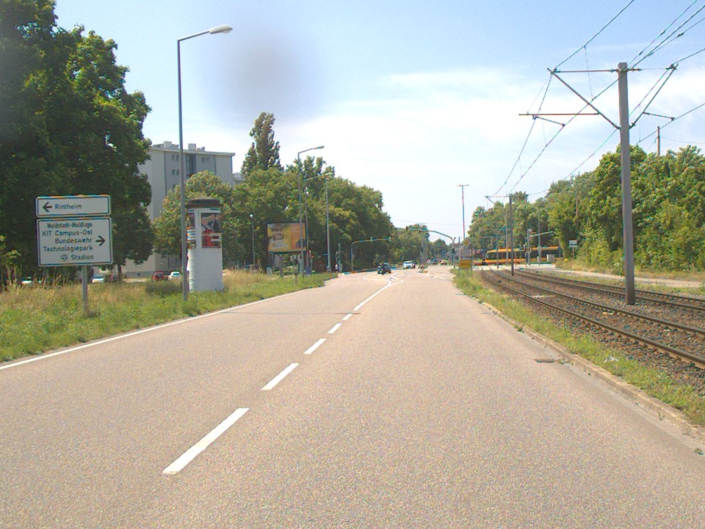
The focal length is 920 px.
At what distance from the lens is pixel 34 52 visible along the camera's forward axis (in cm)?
4018

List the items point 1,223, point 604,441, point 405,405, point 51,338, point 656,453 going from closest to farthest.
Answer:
point 656,453 < point 604,441 < point 405,405 < point 51,338 < point 1,223

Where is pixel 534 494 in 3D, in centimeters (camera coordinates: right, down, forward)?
(121, 146, 602)

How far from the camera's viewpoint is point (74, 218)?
997 inches

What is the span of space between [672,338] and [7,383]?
11.6 meters

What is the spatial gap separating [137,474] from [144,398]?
3.94 meters

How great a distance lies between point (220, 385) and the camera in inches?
456

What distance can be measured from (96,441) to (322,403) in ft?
8.96

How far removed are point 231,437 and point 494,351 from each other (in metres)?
8.57

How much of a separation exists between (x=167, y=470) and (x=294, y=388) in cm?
452

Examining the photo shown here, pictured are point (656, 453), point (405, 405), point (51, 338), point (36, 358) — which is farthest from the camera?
point (51, 338)

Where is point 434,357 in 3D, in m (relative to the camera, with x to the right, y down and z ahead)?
(1.33, 1.44, 14.86)

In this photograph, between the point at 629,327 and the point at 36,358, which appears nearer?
the point at 36,358

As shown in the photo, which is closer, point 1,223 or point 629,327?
point 629,327

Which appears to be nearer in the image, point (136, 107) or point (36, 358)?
point (36, 358)

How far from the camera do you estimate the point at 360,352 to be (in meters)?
15.7

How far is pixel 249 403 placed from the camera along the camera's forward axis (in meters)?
10.1

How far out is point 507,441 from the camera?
310 inches

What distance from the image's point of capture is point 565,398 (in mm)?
10484

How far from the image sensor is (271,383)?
1173cm

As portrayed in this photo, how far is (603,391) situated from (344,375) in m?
3.54

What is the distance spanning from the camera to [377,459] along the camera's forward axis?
7.18m

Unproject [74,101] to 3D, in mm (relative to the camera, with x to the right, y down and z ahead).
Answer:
(-12207, -6862, 41755)
